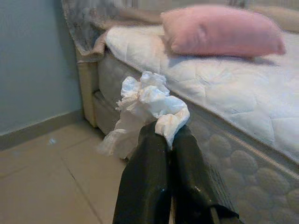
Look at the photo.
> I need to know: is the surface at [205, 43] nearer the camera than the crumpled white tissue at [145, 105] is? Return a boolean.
False
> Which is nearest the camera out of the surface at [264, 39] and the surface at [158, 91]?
The surface at [158, 91].
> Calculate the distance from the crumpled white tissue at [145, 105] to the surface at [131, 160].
3.6 cm.
